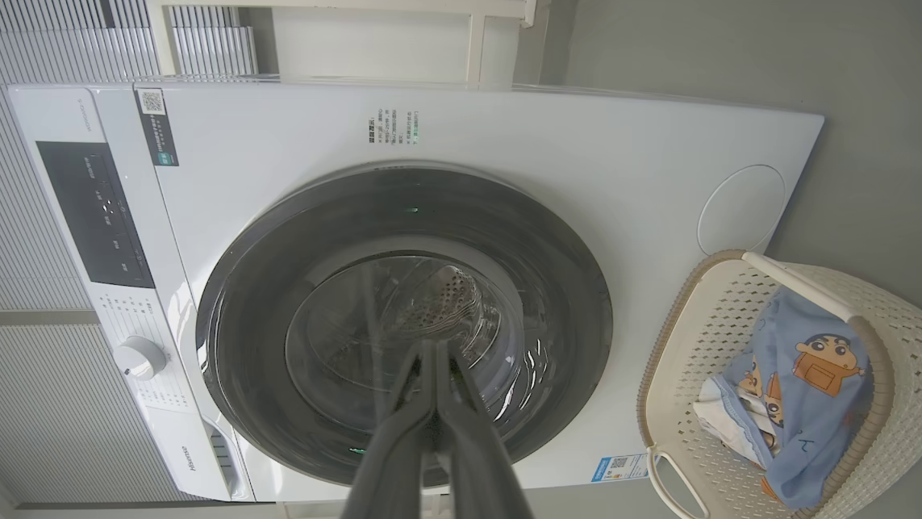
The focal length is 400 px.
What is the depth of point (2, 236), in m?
1.224
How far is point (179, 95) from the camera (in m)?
0.344
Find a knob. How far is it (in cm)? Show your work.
Location: (139, 358)
Opposite edges: (125, 340), (153, 375)
Span in pixels = sqrt((153 - 125)^2 + (375 - 340)^2) = 45 px
Actual span ≈ 5.2 cm
Distance = focal length * actual span / span in pixels = 400 * 5.2 / 45 = 46.2 cm
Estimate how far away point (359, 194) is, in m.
0.349
